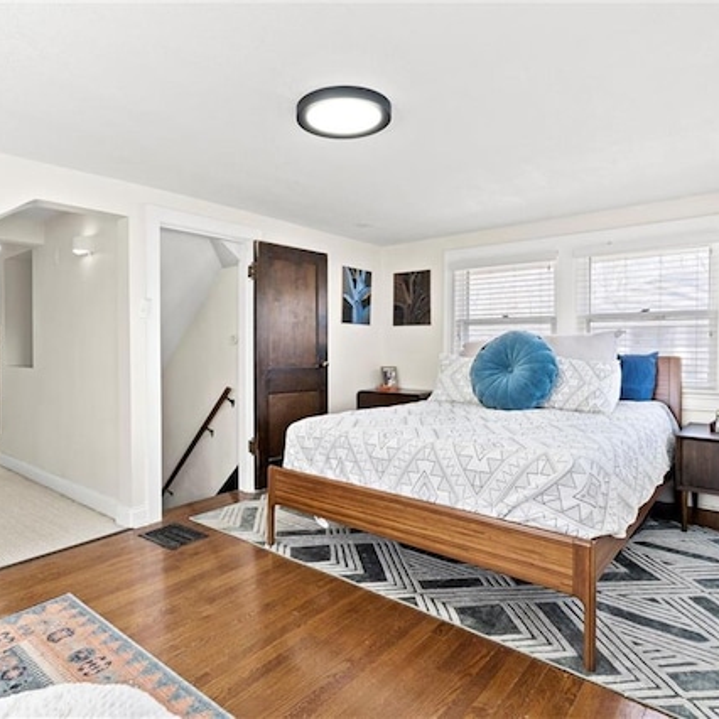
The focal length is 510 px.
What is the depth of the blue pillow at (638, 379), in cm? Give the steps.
Endpoints: (639, 353), (639, 401)
Physical span ≈ 34.7 cm
Apparent span = 401 − 353 = 48 px
Distance = focal length × physical span ÷ apparent span = 510 × 34.7 ÷ 48 = 368.7 cm
